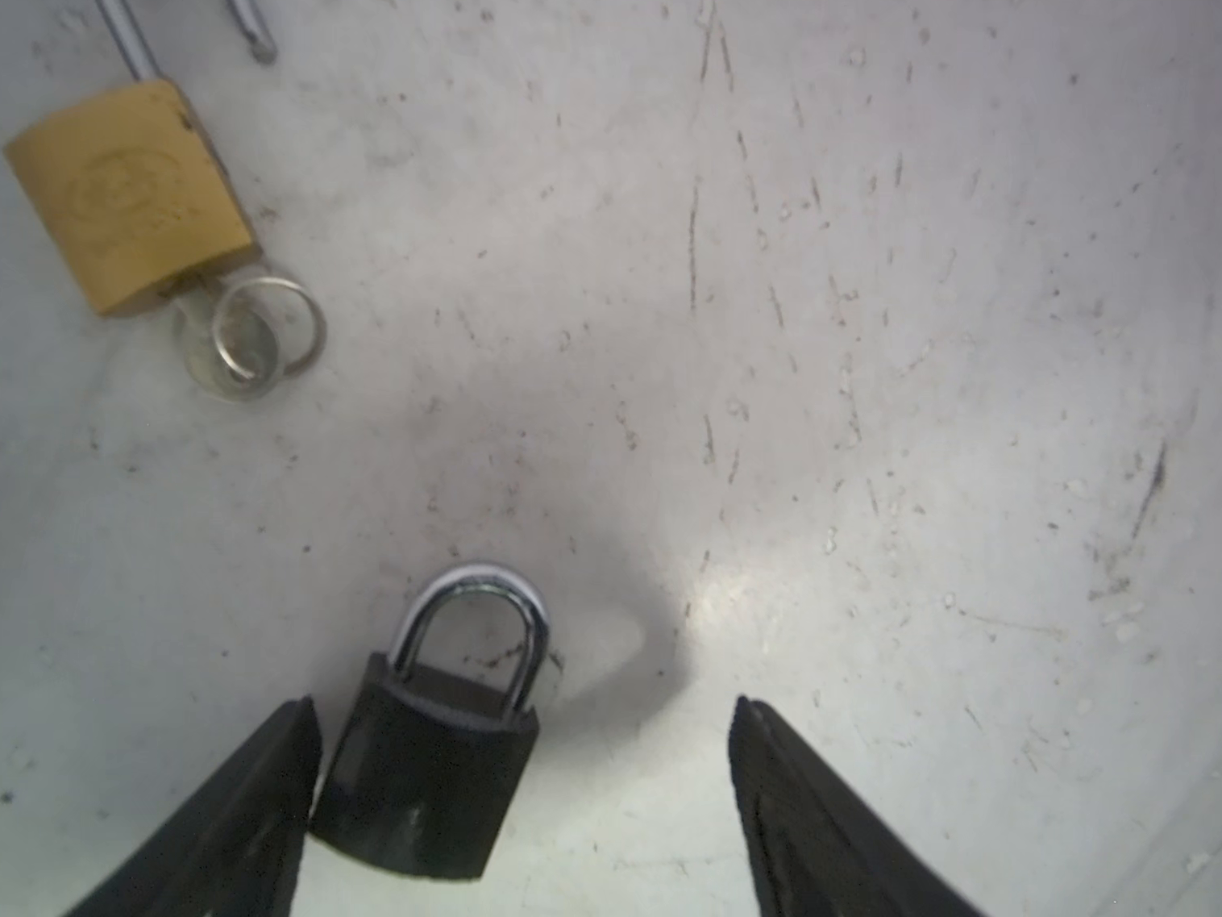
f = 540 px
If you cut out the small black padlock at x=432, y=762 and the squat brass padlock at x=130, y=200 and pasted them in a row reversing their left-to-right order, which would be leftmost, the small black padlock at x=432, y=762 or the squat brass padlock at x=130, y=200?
the small black padlock
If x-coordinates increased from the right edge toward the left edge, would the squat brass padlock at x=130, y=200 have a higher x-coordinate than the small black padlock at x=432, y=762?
yes
